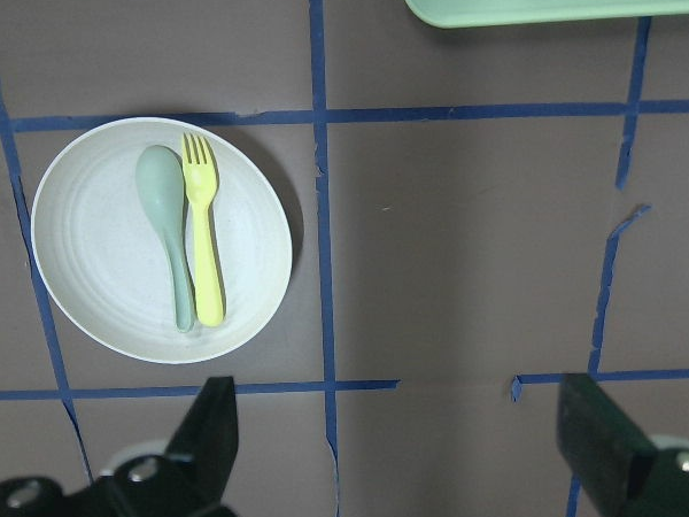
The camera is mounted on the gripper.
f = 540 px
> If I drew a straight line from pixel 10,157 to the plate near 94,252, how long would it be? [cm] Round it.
9 cm
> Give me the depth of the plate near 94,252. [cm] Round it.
44 cm
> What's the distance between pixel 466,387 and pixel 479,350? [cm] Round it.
4 cm
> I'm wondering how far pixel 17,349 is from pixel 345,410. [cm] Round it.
29 cm
